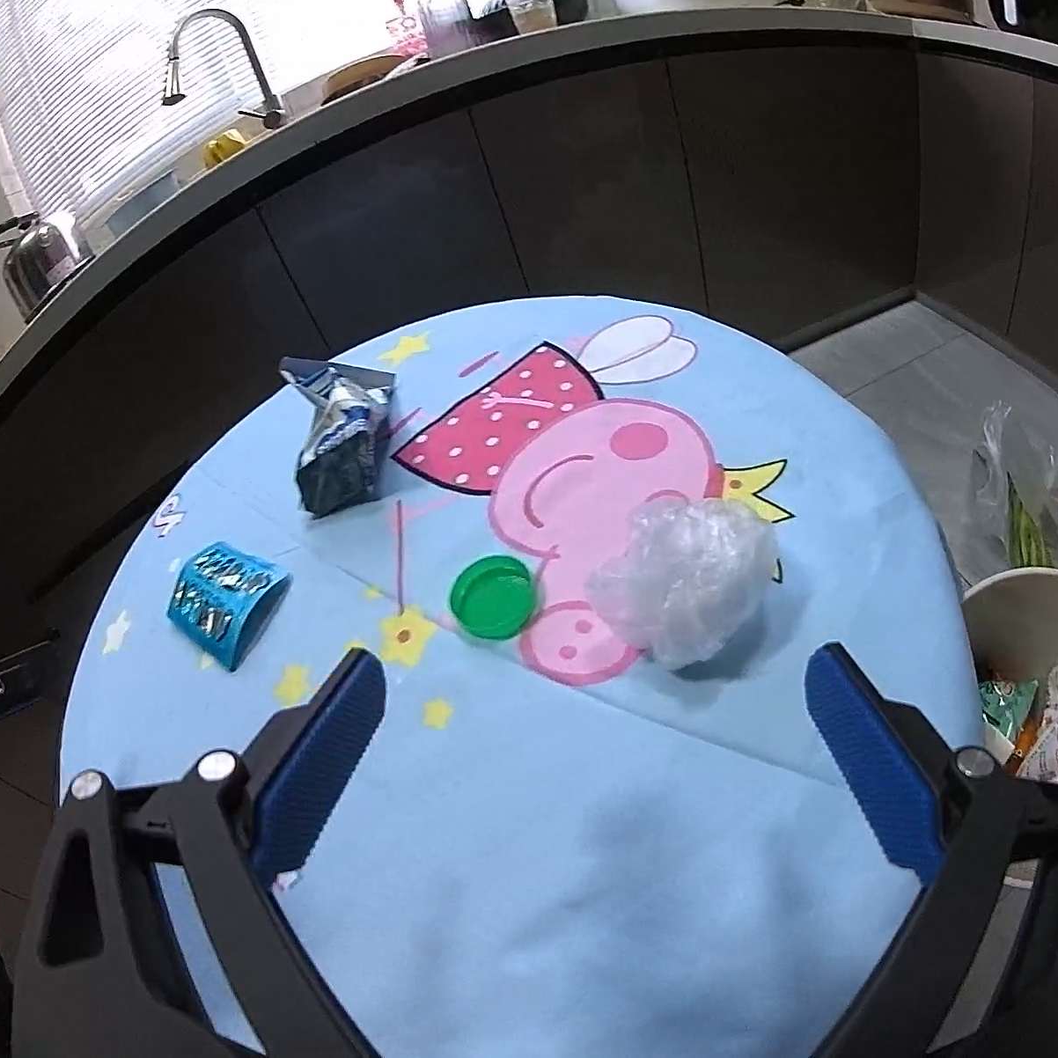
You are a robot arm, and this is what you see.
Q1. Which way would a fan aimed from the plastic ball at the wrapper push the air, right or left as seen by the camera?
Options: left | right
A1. left

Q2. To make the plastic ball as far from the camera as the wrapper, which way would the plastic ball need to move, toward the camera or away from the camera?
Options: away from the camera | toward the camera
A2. away from the camera

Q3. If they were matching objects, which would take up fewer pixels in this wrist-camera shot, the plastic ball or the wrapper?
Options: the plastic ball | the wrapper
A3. the wrapper

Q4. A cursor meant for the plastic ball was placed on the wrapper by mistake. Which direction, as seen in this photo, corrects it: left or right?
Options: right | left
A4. right

